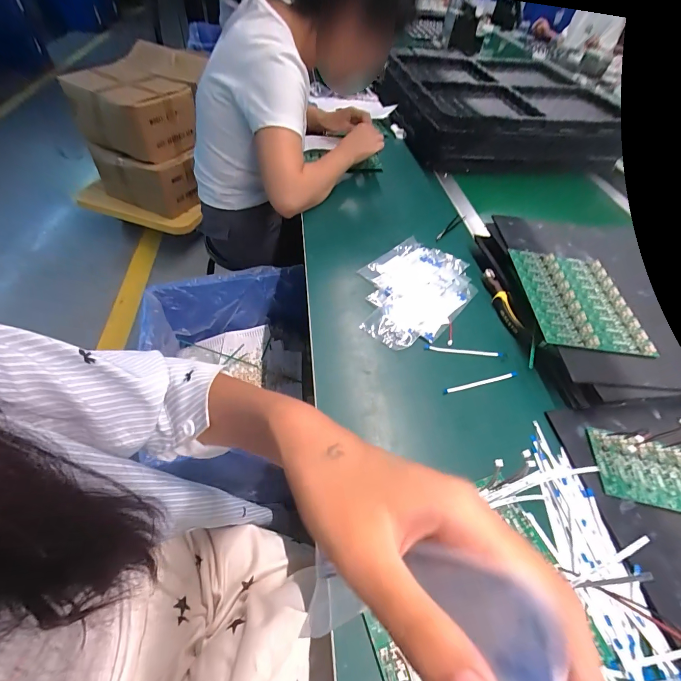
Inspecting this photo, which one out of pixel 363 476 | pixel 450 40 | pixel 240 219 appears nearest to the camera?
pixel 363 476

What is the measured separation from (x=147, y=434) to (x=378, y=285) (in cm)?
40.6

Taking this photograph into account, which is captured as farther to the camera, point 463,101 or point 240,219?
point 463,101

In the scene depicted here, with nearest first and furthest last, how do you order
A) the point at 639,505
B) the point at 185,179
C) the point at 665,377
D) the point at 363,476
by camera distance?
the point at 363,476
the point at 639,505
the point at 665,377
the point at 185,179

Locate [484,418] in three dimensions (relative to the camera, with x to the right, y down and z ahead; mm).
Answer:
(187, 101, 443)

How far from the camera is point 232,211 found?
80.7cm

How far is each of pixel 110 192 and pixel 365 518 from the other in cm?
168.8

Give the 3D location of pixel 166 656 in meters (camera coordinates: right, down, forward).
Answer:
(-0.170, 0.310, 0.335)

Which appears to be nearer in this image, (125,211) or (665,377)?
(665,377)

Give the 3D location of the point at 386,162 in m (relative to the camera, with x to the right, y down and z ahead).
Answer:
(0.113, -0.438, 0.840)

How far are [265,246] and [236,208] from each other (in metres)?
0.138

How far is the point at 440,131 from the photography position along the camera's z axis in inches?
30.67

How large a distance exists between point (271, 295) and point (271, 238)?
0.185 metres

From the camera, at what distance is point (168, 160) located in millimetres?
1220

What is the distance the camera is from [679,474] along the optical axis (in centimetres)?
40.3

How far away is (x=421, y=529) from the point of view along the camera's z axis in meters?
0.125

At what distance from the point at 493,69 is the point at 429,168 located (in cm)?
56.0

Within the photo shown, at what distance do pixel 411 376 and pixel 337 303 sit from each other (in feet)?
0.573

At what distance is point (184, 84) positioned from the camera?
1124 mm

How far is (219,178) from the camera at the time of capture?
75.5 centimetres

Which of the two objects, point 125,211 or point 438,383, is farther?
point 125,211

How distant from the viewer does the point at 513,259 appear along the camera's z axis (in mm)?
551

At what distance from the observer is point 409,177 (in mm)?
813
